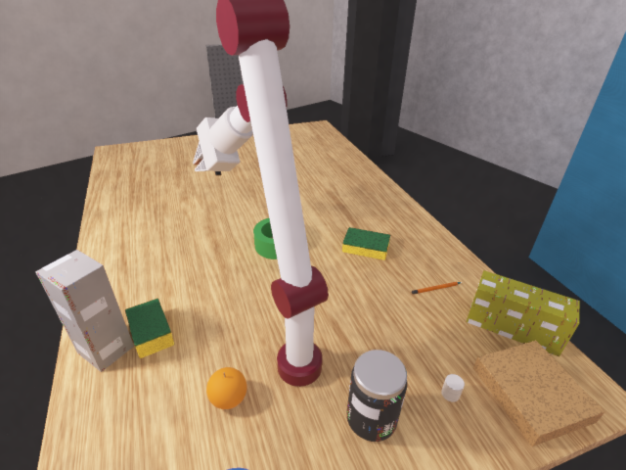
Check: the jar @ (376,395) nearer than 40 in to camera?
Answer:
yes
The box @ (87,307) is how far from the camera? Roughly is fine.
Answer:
25 in or so.
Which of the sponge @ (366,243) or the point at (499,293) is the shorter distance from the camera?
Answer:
The point at (499,293) is nearer.
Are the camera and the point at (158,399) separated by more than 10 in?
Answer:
yes
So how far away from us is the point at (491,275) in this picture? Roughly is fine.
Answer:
Somewhere near 30 in.
